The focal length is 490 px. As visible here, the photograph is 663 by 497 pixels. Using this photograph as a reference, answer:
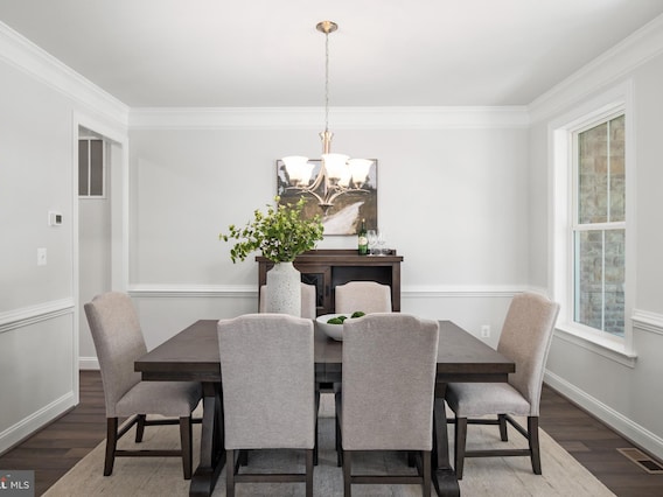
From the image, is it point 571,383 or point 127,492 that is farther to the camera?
point 571,383

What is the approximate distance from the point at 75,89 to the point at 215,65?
45.6 inches

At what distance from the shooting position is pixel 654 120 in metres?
2.92

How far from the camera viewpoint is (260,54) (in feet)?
10.8

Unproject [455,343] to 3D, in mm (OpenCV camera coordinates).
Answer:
(665, 509, 2608)

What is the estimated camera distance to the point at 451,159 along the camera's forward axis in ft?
15.3

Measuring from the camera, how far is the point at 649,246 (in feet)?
9.70

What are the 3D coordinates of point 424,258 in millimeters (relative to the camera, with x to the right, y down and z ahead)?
(889, 95, 4669)

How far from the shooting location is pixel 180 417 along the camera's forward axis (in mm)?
2475

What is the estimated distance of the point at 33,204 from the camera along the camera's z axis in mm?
3211

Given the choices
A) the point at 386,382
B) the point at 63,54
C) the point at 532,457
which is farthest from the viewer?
the point at 63,54

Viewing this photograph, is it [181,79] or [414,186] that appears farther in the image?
[414,186]

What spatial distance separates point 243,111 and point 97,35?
174cm

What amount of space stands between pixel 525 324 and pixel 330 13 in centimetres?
203

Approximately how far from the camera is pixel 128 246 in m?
4.64

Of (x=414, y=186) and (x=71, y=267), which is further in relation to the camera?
(x=414, y=186)

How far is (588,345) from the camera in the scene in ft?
11.8

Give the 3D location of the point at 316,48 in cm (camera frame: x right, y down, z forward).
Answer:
(-10, -132, 320)

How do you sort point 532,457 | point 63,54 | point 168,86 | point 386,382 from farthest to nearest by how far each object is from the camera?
point 168,86
point 63,54
point 532,457
point 386,382

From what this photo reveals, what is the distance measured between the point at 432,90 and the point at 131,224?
9.96ft

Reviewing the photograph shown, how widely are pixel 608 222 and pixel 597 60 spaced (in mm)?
1149

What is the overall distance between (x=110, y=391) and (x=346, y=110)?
10.6 feet

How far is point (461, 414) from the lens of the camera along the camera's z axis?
248 cm
